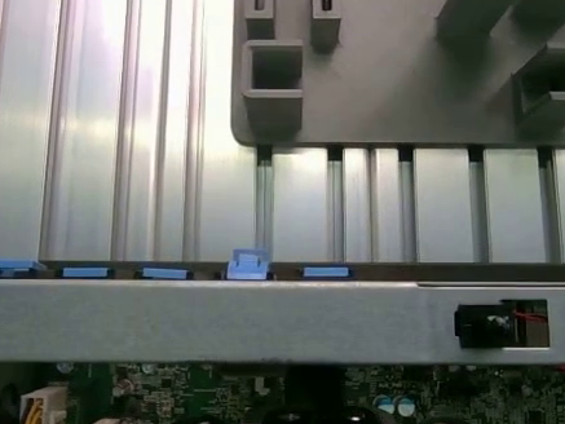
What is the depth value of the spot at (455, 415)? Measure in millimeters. 243
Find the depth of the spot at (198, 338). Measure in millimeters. 104
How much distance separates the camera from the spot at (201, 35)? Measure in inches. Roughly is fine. 12
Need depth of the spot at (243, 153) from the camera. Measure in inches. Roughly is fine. 11
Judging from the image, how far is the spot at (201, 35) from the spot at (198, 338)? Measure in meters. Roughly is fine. 0.24
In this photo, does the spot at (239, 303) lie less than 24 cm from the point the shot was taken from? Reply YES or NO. YES
